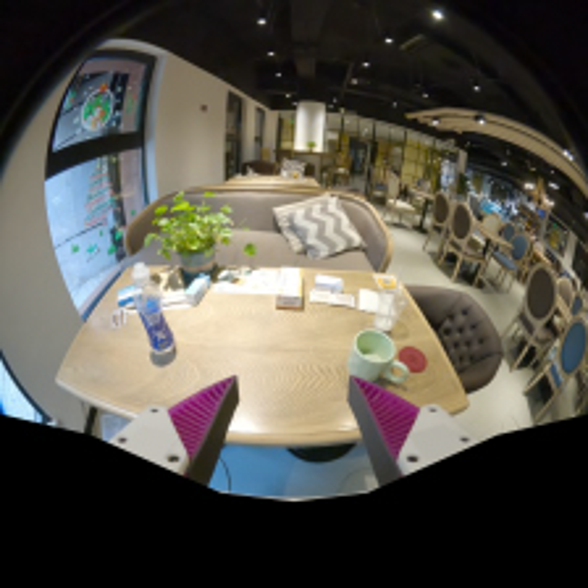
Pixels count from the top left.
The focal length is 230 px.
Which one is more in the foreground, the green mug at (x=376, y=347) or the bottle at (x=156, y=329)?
The bottle
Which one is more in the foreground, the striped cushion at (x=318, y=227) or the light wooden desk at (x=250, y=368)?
The light wooden desk
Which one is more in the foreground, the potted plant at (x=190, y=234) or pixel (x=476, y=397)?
The potted plant at (x=190, y=234)
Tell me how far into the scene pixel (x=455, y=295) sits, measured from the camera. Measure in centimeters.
95.6 centimeters
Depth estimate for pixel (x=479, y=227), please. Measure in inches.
83.4 inches
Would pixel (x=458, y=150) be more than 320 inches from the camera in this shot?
No
